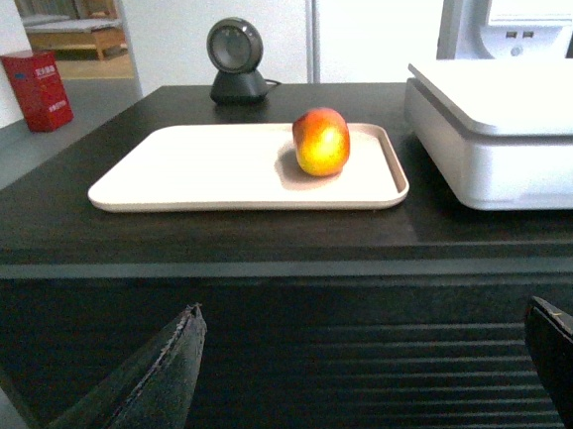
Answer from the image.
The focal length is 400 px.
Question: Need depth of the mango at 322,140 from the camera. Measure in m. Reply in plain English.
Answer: The estimated depth of the mango at 322,140 from the camera is 0.393 meters.

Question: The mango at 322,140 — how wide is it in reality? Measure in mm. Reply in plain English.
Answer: The span of the mango at 322,140 from edge to edge is 57 millimeters.

